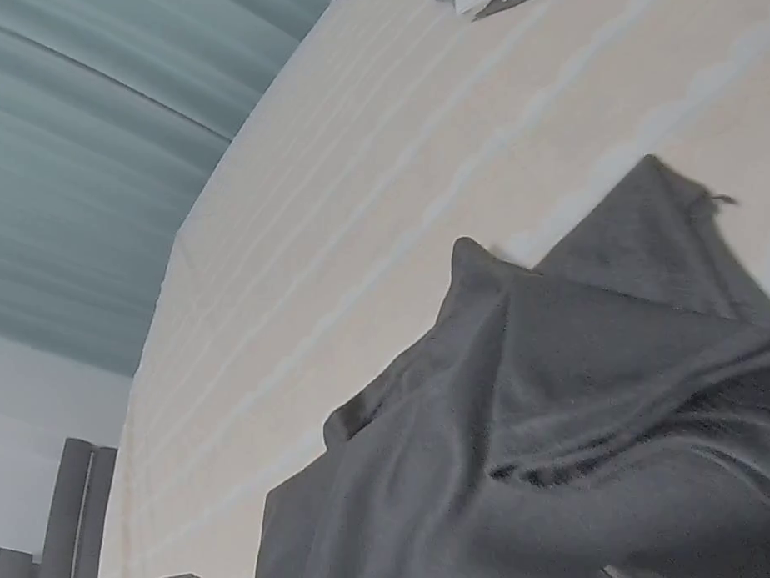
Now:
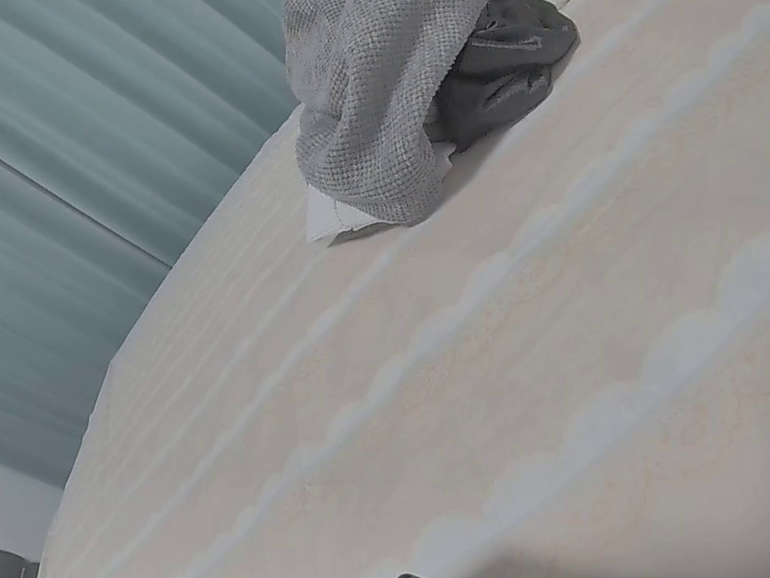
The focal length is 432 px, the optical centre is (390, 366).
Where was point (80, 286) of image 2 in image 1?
[141, 168]
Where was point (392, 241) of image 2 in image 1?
[543, 0]
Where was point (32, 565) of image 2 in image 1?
[102, 447]
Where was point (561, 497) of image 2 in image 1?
[736, 72]
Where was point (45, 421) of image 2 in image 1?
[109, 310]
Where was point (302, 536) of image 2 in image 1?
[516, 175]
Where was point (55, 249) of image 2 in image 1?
[114, 133]
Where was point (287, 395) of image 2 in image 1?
[465, 112]
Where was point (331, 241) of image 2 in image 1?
[478, 13]
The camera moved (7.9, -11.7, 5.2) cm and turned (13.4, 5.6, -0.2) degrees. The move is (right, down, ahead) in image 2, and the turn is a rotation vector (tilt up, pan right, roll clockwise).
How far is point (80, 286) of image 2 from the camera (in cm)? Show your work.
Same point in image 1: (141, 168)
Lens distortion: too large to triangulate
Depth ≈ 139.3 cm
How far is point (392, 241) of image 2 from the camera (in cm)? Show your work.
Same point in image 1: (543, 0)
Lens distortion: too large to triangulate
Depth ≈ 23.6 cm
